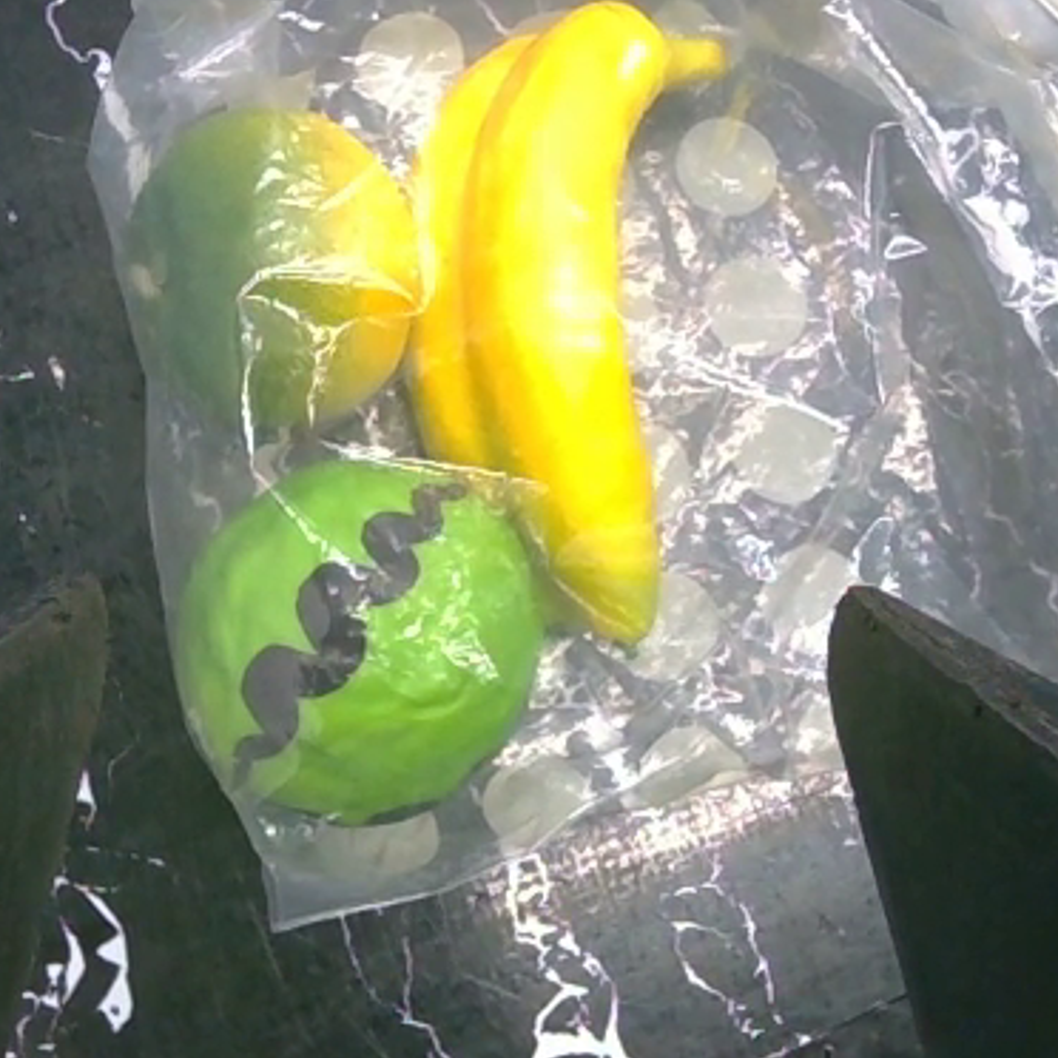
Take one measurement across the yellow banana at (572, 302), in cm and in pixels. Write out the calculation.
True span ≈ 13.3 cm
Opposite edges: (541, 556), (610, 0)
Span in the image = √((610 − 541)² + (556 − 0)²) = 560 px
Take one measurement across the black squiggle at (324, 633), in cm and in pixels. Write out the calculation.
True span ≈ 6.7 cm
Opposite edges: (236, 767), (422, 488)
Span in the image = √((422 − 236)² + (767 − 488)²) = 335 px
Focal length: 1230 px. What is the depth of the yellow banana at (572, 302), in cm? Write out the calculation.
Depth = focal length × true span ÷ span in the image = 1230 × 13.3 ÷ 560 = 29.2 cm
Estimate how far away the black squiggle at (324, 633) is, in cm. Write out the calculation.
Depth = focal length × true span ÷ span in the image = 1230 × 6.7 ÷ 335 = 24.6 cm
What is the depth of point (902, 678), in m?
0.12
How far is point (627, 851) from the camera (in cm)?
31.8
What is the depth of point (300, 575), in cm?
24.4
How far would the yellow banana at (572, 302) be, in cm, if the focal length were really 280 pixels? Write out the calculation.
Depth = focal length × true span ÷ span in the image = 280 × 13.3 ÷ 560 = 6.7 cm
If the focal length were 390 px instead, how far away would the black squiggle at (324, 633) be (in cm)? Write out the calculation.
Depth = focal length × true span ÷ span in the image = 390 × 6.7 ÷ 335 = 7.8 cm
